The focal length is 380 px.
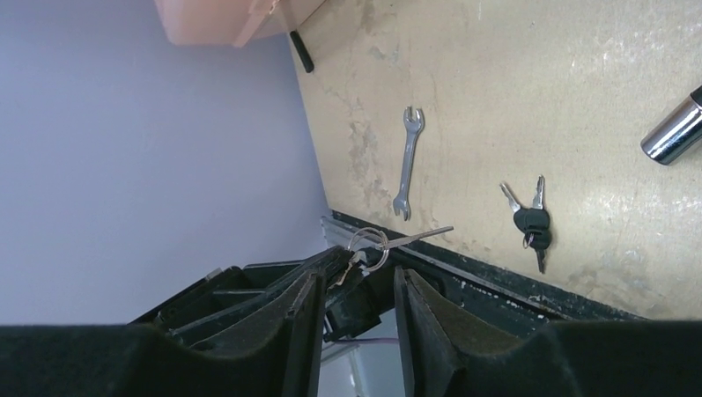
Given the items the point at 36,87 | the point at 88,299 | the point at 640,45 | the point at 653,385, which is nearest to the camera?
the point at 653,385

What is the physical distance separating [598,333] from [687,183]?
0.940ft

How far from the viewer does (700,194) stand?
0.234 m

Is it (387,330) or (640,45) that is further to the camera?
(387,330)

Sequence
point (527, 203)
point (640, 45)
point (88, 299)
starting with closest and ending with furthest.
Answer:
point (640, 45)
point (527, 203)
point (88, 299)

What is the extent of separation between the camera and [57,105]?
0.607m

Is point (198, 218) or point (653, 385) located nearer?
point (653, 385)

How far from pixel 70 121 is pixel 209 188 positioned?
234mm

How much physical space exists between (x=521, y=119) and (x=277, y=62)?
542mm

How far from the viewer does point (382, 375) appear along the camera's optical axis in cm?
81.7

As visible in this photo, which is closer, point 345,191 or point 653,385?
point 653,385

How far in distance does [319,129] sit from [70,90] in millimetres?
401

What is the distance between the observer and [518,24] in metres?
0.308

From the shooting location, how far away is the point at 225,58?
27.76 inches

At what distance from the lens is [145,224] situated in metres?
0.683

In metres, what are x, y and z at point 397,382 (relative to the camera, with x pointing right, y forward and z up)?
(0.093, 0.755, -0.367)

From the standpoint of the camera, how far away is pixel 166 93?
2.202 ft

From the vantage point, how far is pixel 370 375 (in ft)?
2.912

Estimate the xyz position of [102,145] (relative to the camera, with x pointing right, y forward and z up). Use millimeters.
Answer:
(-408, 639, 87)

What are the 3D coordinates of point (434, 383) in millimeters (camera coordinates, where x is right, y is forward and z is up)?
(15, 68, -33)

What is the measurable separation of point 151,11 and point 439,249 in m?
0.607

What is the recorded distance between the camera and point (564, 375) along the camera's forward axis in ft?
0.102

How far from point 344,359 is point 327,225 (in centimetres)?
40.0
